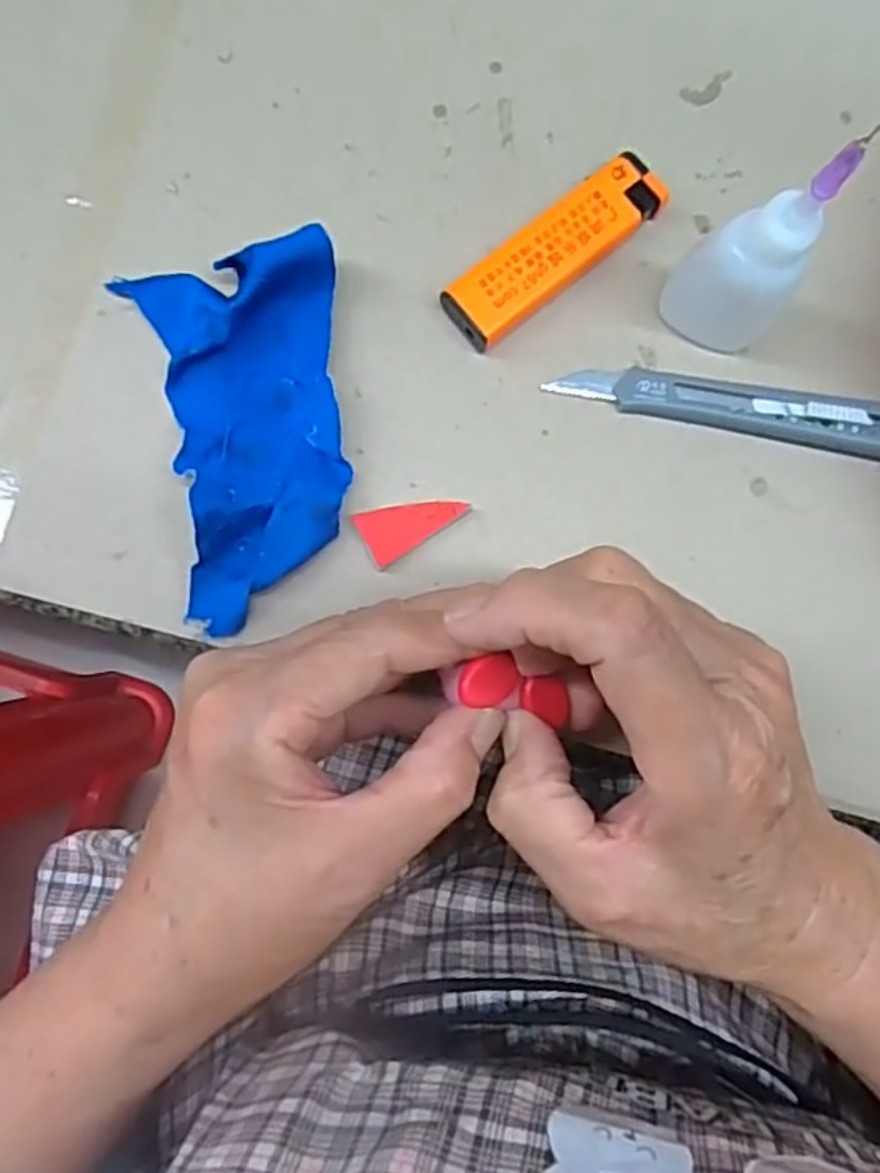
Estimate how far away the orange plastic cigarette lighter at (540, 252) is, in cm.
26.9
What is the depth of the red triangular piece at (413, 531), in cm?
26.0
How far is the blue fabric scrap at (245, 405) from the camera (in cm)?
25.1
